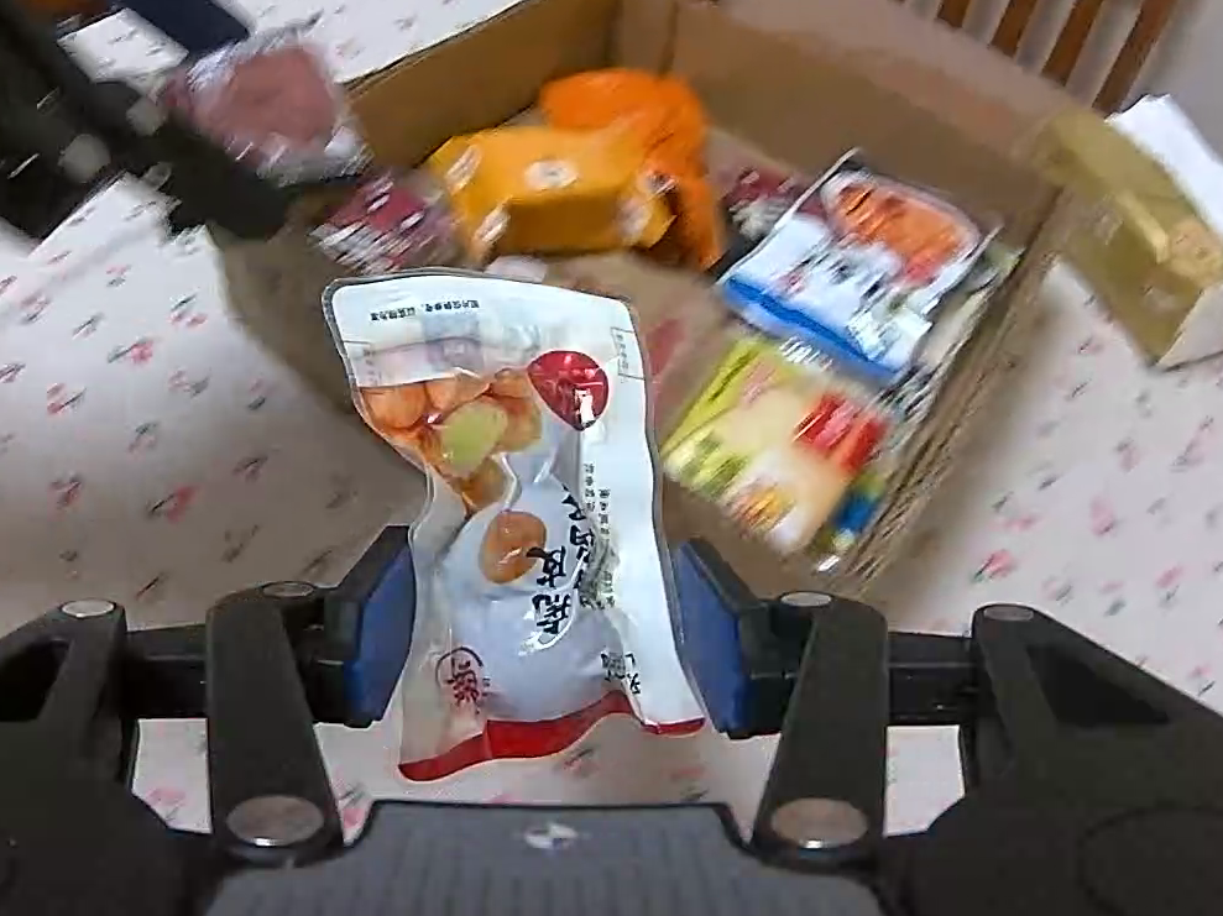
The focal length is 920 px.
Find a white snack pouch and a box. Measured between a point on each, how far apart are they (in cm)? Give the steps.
White snack pouch: pixel (508, 388), depth ~ 14.8 cm
Box: pixel (1148, 255), depth ~ 37.5 cm
Gap in the image plane ~ 29.9 cm
Depth gap = 37.5 - 14.8 = 22.7 cm
Total distance = sqrt(gap in the image plane**2 + depth gap**2) = sqrt(29.9**2 + 22.7**2) = 37.5 cm
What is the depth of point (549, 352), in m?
0.15
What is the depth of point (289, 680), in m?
0.08
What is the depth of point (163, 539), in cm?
29.1
